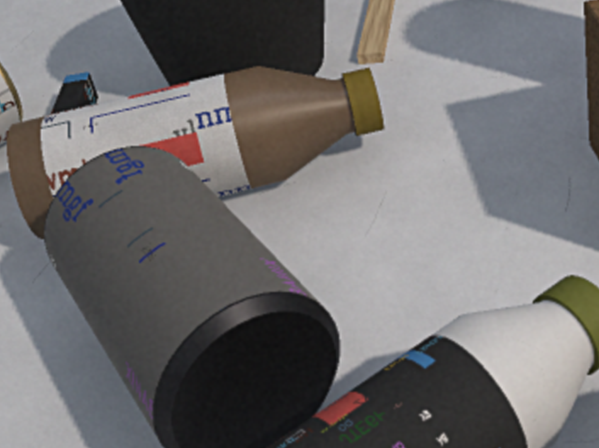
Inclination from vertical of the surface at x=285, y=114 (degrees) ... 33
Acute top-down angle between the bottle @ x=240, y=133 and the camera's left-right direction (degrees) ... 7
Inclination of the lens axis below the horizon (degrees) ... 37
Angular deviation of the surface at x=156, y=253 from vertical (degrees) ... 79
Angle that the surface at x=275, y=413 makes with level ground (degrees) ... 90
